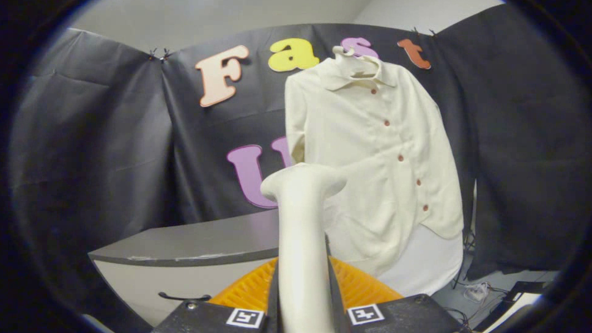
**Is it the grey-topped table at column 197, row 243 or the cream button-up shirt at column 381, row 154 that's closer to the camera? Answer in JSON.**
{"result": "grey-topped table"}

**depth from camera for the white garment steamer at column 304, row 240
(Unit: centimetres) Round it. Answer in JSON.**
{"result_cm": 13}

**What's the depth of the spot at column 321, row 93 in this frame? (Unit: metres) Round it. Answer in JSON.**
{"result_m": 0.44}

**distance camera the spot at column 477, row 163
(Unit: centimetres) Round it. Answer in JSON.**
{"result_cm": 83}

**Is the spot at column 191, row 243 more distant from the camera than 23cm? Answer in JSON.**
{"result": true}

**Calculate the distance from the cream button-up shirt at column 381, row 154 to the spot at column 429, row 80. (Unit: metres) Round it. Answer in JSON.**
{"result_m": 0.89}

